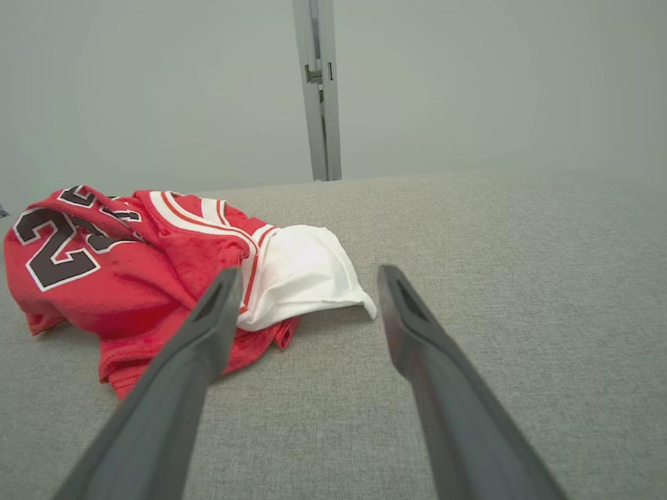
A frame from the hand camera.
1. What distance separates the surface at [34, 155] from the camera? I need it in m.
Estimated at 0.849m.
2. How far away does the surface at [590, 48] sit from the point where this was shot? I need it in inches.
I'd estimate 27.7in.
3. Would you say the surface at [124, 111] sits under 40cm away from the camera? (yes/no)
no
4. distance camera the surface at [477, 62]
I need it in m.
0.725m.
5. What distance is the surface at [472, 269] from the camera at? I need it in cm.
Around 30.7cm.
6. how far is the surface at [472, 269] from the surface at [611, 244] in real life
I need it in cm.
Around 13.8cm, point to point.
